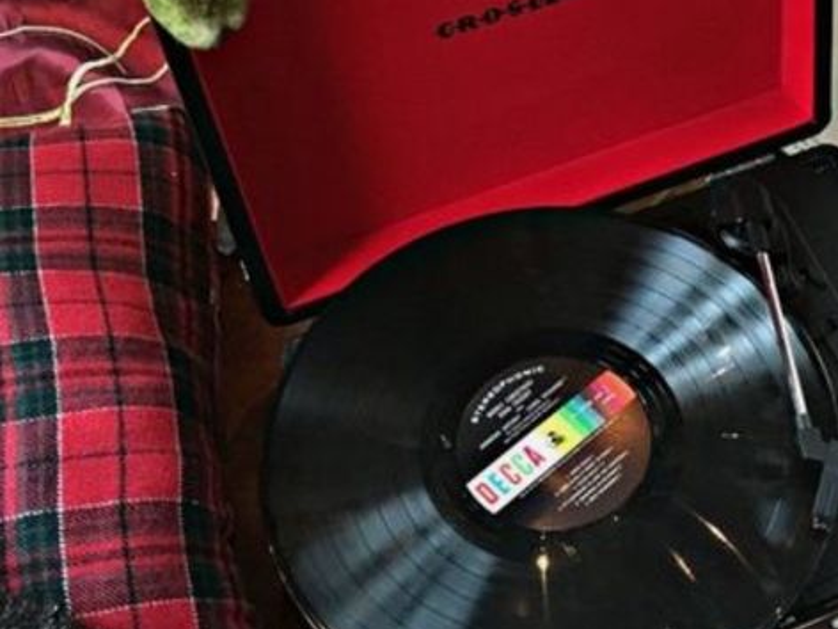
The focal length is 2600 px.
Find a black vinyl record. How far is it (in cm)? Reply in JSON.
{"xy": [542, 468], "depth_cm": 133.2}
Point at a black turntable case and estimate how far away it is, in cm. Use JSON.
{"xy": [581, 71], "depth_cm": 146.8}
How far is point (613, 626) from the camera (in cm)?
127.5
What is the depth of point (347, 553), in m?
1.29
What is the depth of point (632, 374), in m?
1.37
